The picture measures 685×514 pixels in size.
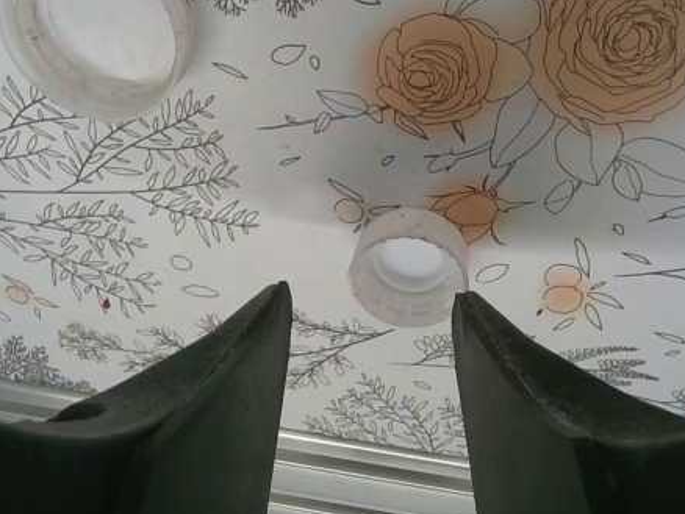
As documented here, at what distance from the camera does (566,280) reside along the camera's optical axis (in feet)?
0.537

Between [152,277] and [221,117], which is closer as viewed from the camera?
[221,117]

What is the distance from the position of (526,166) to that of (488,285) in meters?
0.038

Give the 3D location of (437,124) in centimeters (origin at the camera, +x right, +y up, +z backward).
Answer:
(2.2, 3.2, -14.3)

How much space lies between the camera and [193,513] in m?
0.075

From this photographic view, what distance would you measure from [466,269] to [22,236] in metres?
0.133

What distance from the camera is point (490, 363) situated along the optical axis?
0.098m

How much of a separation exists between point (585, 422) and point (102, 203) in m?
0.147

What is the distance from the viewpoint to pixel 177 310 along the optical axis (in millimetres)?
197

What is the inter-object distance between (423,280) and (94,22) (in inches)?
3.92

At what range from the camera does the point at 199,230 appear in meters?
0.176

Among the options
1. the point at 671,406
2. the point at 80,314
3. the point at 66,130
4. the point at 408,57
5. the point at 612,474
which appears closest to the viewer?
the point at 612,474

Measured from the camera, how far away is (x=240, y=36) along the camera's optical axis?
0.139 meters

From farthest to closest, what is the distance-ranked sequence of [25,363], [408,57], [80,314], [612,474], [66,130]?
[25,363], [80,314], [66,130], [408,57], [612,474]

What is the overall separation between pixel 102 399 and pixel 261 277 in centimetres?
10.0

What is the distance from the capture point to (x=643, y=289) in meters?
0.161

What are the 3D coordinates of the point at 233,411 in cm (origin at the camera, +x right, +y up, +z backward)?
(-1.6, -2.3, -9.4)

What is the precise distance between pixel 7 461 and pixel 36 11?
0.130 metres

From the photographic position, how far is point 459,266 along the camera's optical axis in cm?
15.4

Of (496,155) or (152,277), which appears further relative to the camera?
(152,277)

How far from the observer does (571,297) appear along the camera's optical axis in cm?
16.7

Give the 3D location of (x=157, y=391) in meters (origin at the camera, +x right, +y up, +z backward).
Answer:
(-0.025, -0.018, -0.085)

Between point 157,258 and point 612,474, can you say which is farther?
point 157,258
